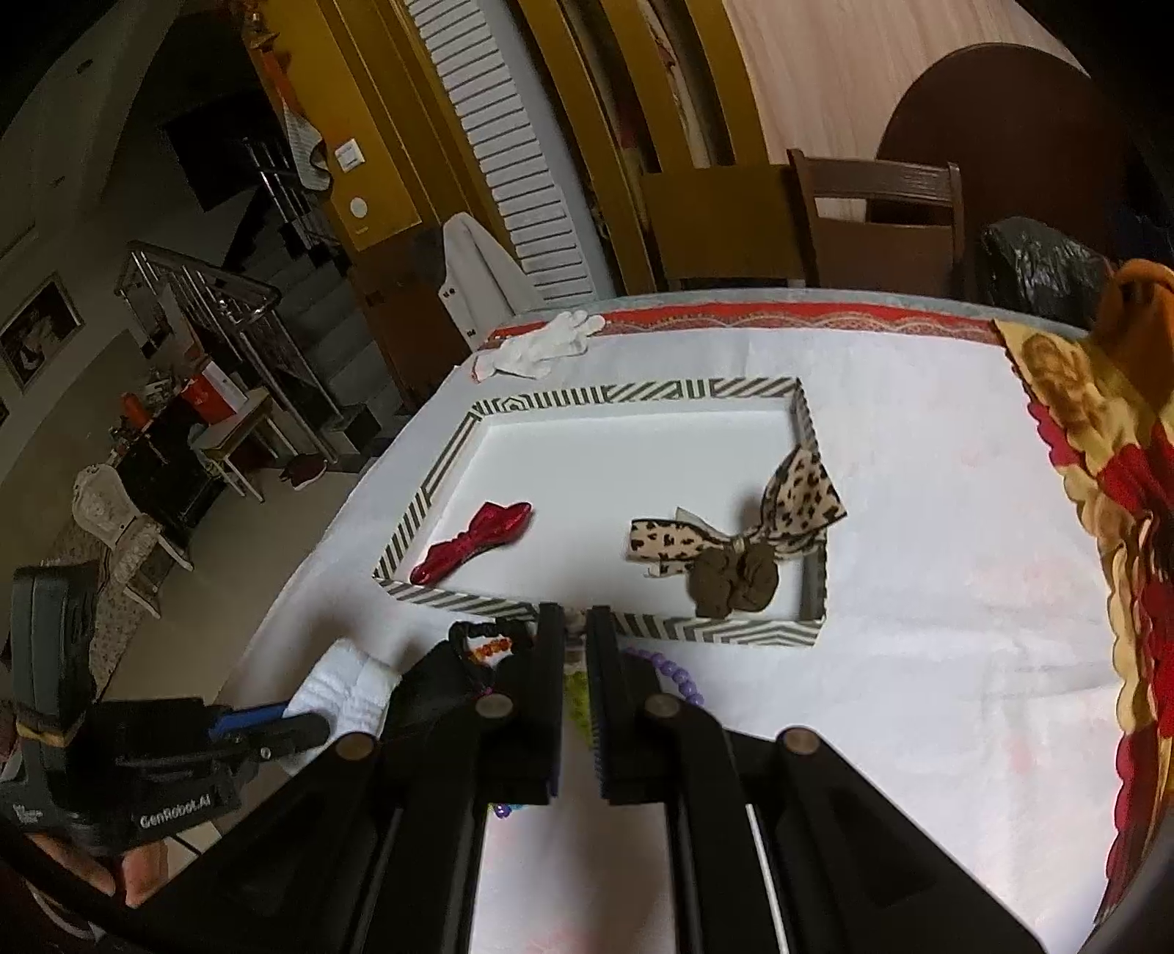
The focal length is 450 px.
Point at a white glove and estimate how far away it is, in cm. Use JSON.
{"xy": [540, 344], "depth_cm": 58.7}
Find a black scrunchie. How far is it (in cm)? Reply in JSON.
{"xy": [489, 635], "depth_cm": 31.1}
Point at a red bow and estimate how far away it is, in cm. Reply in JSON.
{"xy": [473, 544], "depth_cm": 35.3}
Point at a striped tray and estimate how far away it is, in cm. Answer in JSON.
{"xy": [623, 389], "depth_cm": 40.7}
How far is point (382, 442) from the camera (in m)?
2.20
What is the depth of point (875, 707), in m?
0.19
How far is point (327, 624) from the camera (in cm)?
37.3
